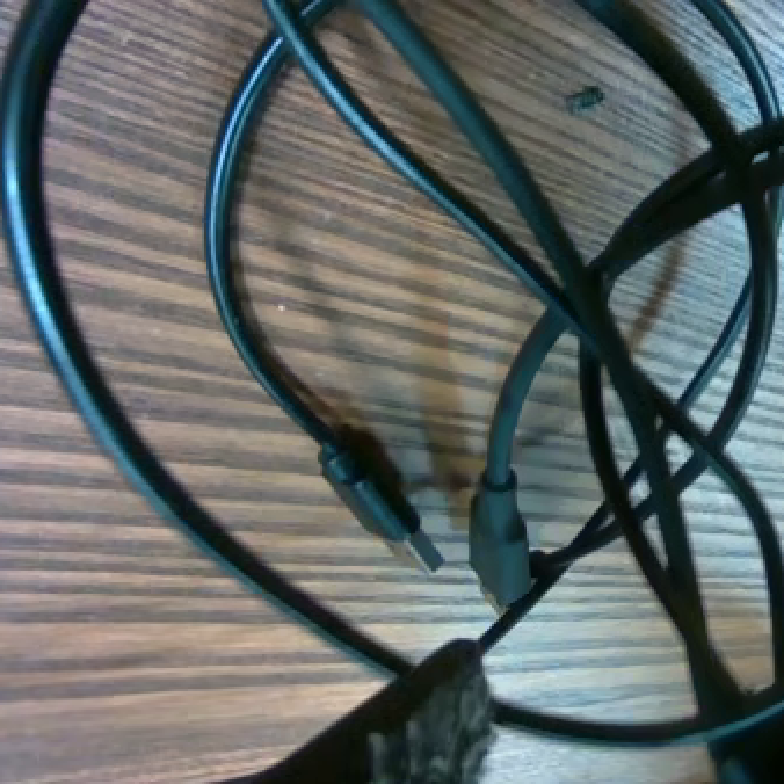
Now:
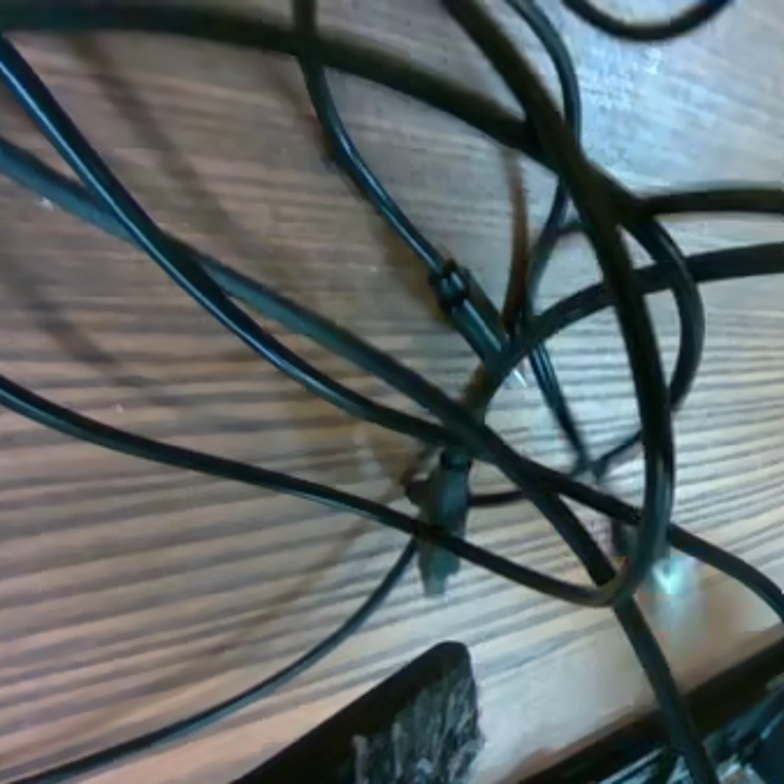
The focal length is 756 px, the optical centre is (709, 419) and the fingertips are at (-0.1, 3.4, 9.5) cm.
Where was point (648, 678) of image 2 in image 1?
[709, 758]
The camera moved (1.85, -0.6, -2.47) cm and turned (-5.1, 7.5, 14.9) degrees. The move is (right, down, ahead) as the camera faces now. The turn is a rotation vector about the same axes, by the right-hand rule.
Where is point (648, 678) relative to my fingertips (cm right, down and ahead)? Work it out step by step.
Match in image 1: (709, 758)
Lens distortion: small
Without the rotation = (709, 758) rotated by (5.1, -7.5, -14.9) degrees = (688, 683)
Parallax in x = 688 - 648 = 40 px
Pixels from centre = 688 - 709 = -21 px
Depth = (focal length · move right - pixels from centre · move ahead) / parallax = (756 · 1.85 - (-21) · (-2.47)) / 40 = (1398.6 - 51.87) / 40 = 1346.73 / 40 = 33.7 cm
Right of the camera = (x - centre x) · depth / focal length = (648 - 709) · 33.7 / 756 = -2.7 cm
Down from the camera = (y - centre y) · depth / focal length = (678 - 419) · 33.7 / 756 = 11.5 cm
Offset = (right, down, depth) - fingertips = (-2.7, 11.5, 33.7) - (-0.1, 3.4, 9.5) = (-2.6, 8.1, 24.2) cm
Would closing now pinch that exact spot? no
